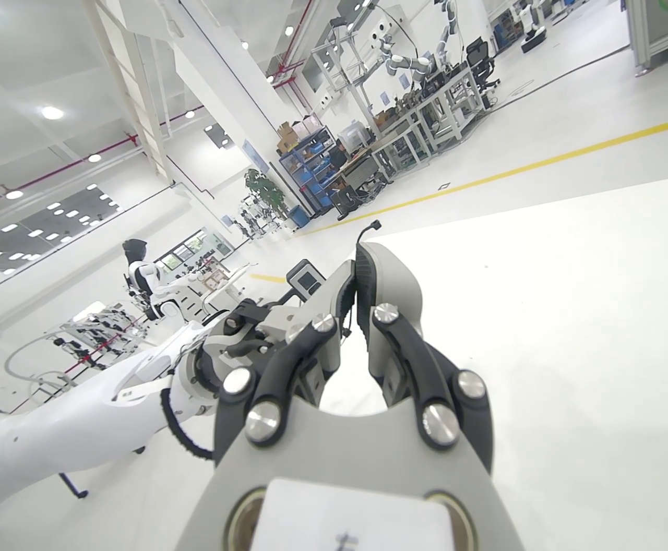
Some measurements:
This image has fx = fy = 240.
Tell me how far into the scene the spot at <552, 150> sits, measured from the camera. 1.99 meters
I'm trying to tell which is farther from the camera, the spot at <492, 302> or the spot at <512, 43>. the spot at <512, 43>
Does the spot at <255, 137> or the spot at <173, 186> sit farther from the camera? the spot at <173, 186>
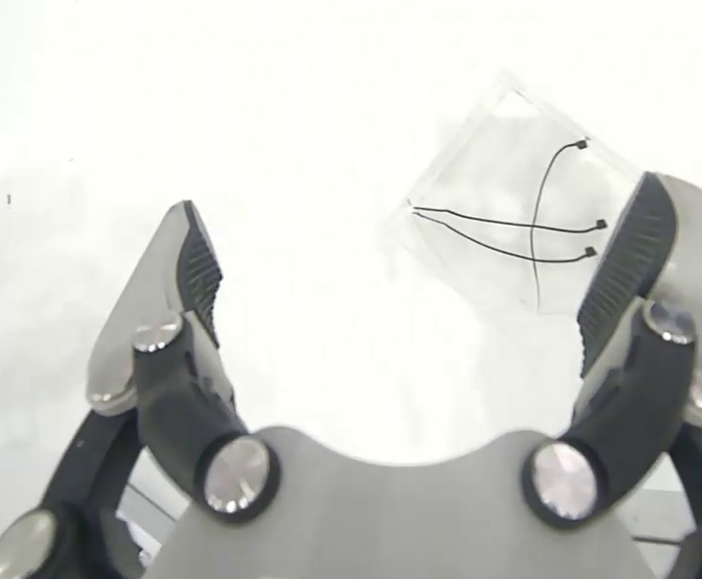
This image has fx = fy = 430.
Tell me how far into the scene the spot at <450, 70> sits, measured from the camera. 0.20 meters
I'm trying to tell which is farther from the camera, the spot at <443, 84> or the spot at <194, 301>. the spot at <443, 84>
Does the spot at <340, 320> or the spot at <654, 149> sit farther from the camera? the spot at <340, 320>
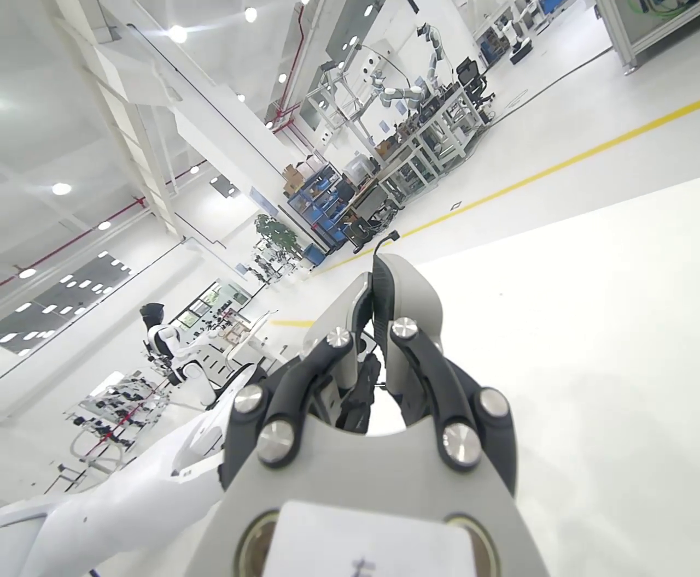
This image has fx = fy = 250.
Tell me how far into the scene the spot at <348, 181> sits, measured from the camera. 4.67 meters
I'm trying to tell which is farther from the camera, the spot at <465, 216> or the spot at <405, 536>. the spot at <465, 216>
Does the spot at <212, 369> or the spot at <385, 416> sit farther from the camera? the spot at <212, 369>
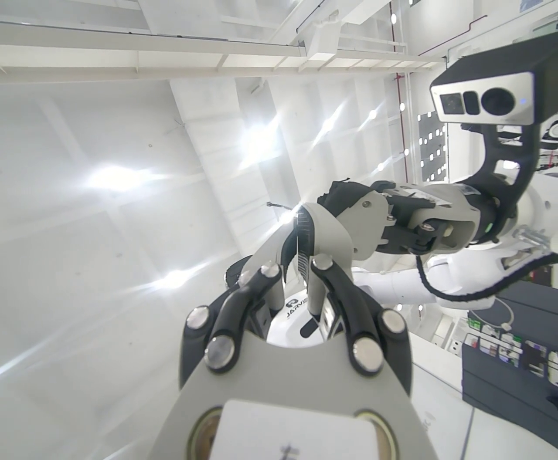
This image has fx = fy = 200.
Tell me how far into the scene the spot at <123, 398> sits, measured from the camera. 2.23 meters
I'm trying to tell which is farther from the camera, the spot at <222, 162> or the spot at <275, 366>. the spot at <222, 162>
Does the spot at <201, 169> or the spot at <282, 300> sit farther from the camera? the spot at <201, 169>
